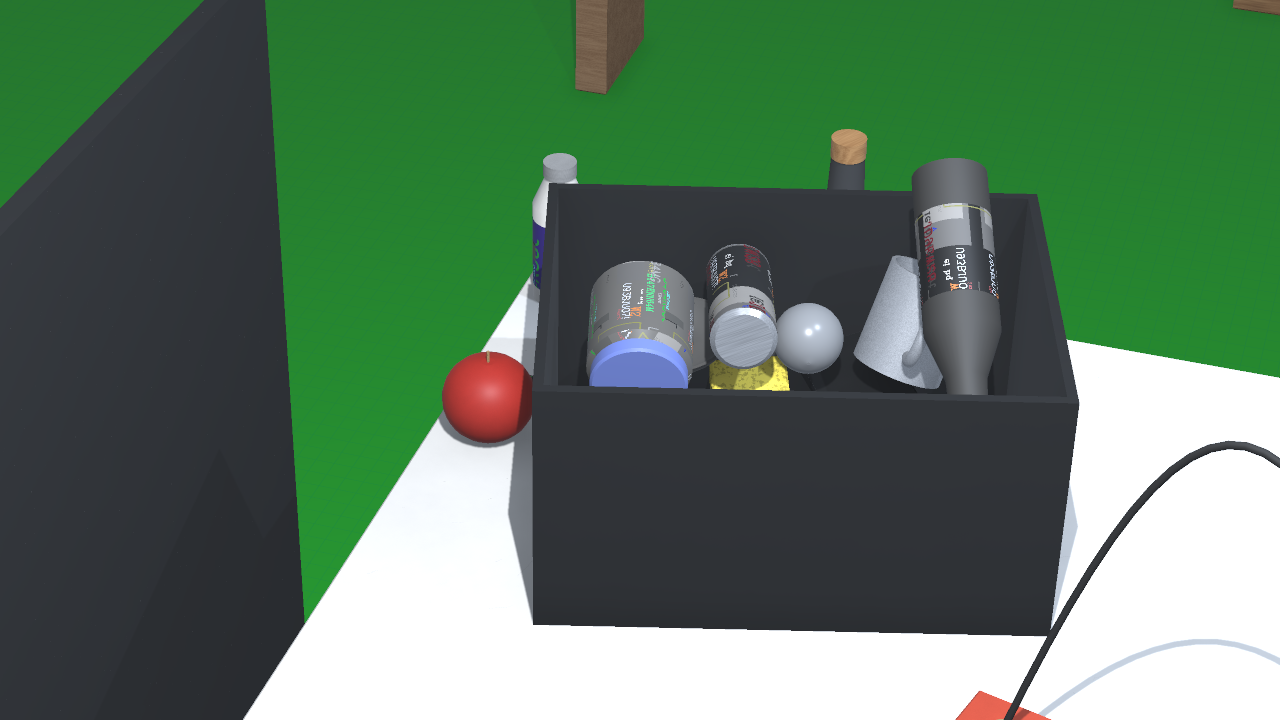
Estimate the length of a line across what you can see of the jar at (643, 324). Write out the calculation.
Physical size ~ 8.1 cm
Opposite edges: (589, 323), (693, 325)
Size in the image = sqrt((693 - 589)**2 + (325 - 323)**2) = 104 px
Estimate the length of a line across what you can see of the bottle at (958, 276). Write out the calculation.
Physical size ~ 5.9 cm
Opposite edges: (919, 280), (996, 274)
Size in the image = sqrt((996 - 919)**2 + (280 - 274)**2) = 77 px
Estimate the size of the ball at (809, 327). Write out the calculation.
Physical size ~ 5.6 cm
Opposite edges: (809, 303), (809, 373)
Size in the image = 373 - 303 = 70 px
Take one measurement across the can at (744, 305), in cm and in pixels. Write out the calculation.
Physical size ~ 5.1 cm
Opposite edges: (708, 309), (773, 303)
Size in the image = sqrt((773 - 708)**2 + (309 - 303)**2) = 65 px
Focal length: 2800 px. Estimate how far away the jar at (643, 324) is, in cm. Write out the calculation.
Depth = focal length * physical size / size in the image = 2800 * 8.1 / 104 = 218.1 cm
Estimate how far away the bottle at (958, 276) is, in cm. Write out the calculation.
Depth = focal length * physical size / size in the image = 2800 * 5.9 / 77 = 214.5 cm
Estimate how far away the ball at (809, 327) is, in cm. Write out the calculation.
Depth = focal length * physical size / size in the image = 2800 * 5.6 / 70 = 224.0 cm
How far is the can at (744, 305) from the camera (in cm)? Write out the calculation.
Depth = focal length * physical size / size in the image = 2800 * 5.1 / 65 = 219.7 cm
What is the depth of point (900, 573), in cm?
213.5
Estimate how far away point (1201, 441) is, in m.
2.39
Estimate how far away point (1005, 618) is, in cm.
215.9
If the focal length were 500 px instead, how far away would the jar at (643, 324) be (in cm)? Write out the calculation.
Depth = focal length * physical size / size in the image = 500 * 8.1 / 104 = 38.9 cm
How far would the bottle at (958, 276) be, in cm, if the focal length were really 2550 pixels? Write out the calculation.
Depth = focal length * physical size / size in the image = 2550 * 5.9 / 77 = 195.4 cm
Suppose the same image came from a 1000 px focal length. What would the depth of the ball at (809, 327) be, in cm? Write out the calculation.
Depth = focal length * physical size / size in the image = 1000 * 5.6 / 70 = 80.0 cm
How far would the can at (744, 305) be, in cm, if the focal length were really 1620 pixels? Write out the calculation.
Depth = focal length * physical size / size in the image = 1620 * 5.1 / 65 = 127.1 cm
